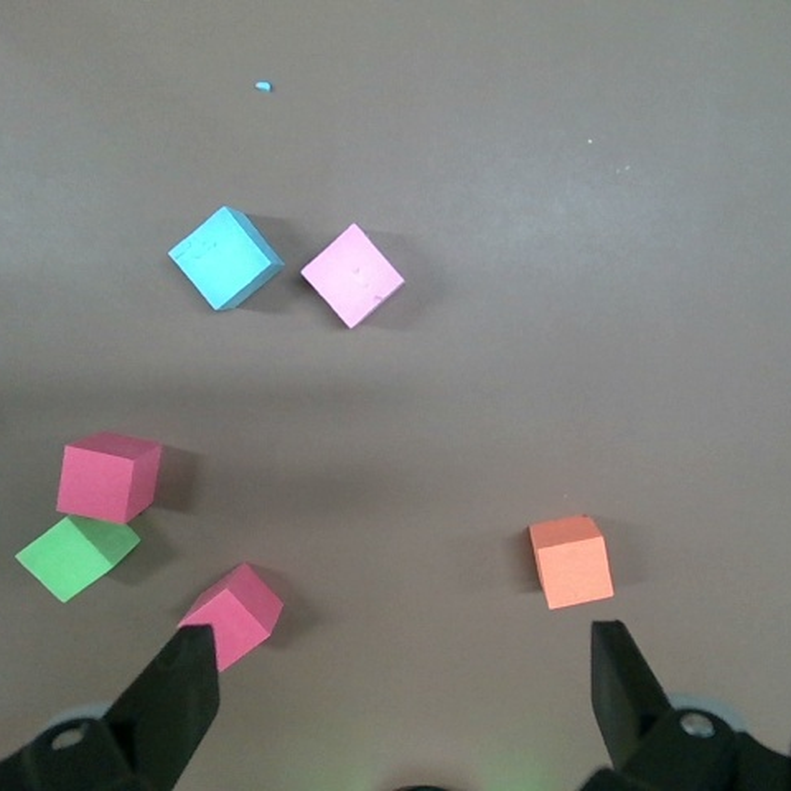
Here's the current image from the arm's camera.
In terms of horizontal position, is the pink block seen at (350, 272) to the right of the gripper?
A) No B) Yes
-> A
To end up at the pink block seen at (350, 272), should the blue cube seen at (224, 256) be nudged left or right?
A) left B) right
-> B
